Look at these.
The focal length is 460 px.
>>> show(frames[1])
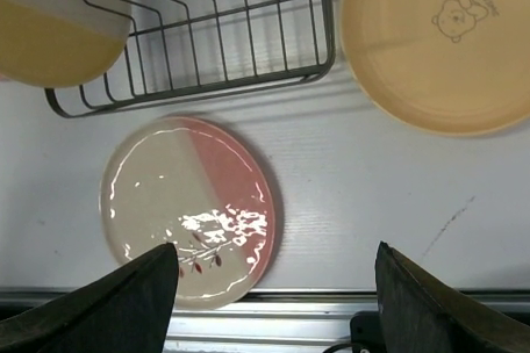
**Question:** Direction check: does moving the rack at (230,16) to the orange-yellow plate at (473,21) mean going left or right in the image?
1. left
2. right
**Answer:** 2

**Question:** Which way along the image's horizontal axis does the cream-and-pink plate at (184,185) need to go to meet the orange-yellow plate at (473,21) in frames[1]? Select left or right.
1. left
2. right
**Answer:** 2

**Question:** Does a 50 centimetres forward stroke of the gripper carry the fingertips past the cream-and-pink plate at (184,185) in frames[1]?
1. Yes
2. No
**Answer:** 1

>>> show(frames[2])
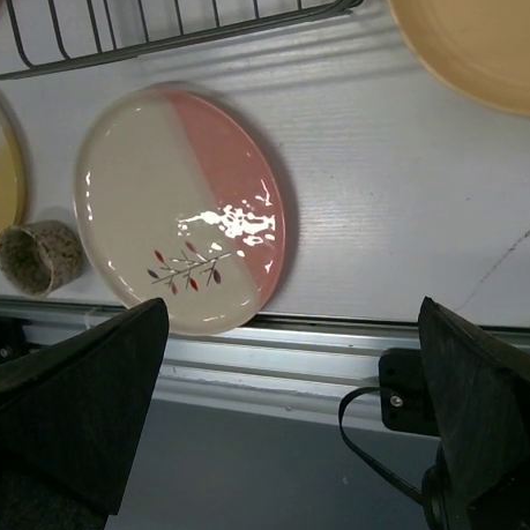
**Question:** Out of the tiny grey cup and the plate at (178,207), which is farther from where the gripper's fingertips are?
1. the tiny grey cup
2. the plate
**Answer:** 1

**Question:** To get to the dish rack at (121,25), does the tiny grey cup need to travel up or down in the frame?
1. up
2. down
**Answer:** 1

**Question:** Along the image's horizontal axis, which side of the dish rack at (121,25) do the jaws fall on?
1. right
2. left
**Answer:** 1

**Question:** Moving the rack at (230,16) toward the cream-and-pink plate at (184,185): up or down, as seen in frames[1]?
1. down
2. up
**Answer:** 1

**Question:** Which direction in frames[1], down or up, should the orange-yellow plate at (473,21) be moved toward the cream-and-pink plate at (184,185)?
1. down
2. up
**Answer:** 1

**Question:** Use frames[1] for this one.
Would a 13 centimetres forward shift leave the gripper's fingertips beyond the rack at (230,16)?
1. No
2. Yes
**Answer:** 1

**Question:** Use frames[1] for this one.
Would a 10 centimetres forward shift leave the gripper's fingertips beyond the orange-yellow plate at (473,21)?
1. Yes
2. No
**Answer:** 2

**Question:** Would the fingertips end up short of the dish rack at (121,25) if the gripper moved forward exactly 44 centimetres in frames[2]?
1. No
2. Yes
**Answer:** 1

